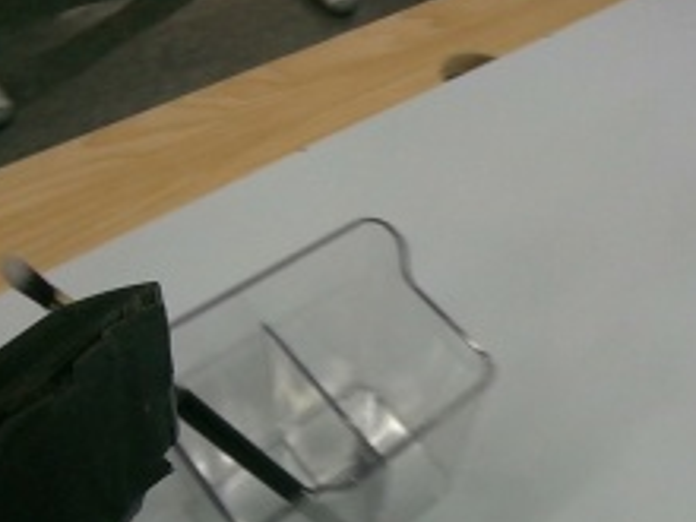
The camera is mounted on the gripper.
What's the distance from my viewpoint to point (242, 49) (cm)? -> 149.1
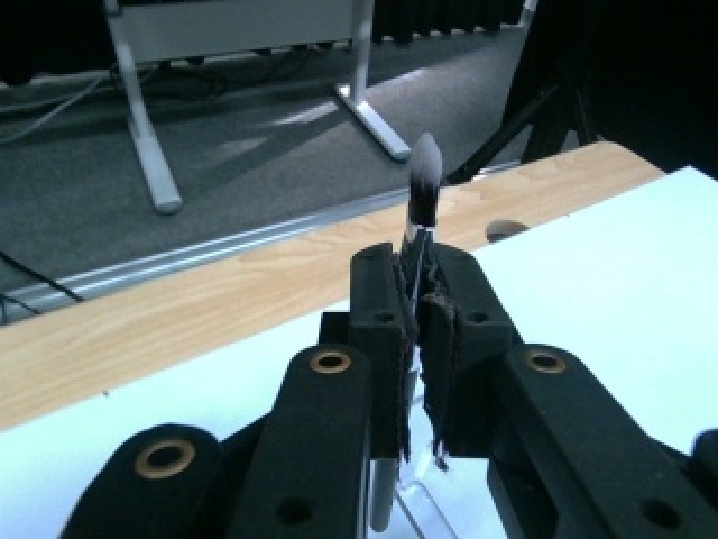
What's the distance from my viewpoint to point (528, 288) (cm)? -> 38.1
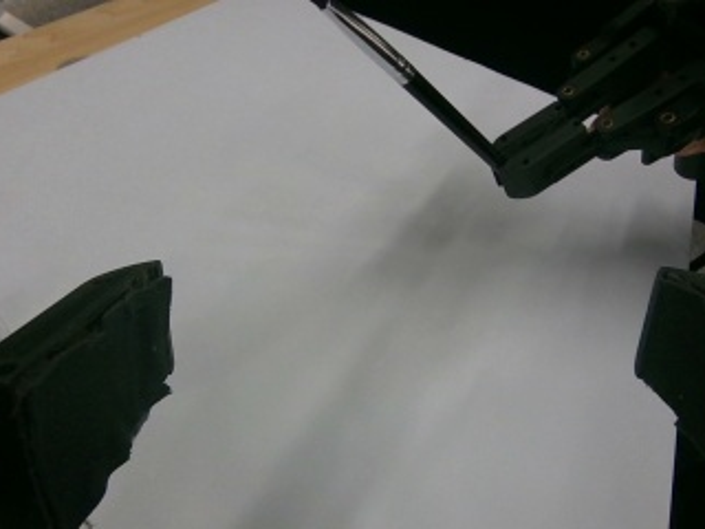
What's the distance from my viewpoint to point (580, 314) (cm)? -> 31.0
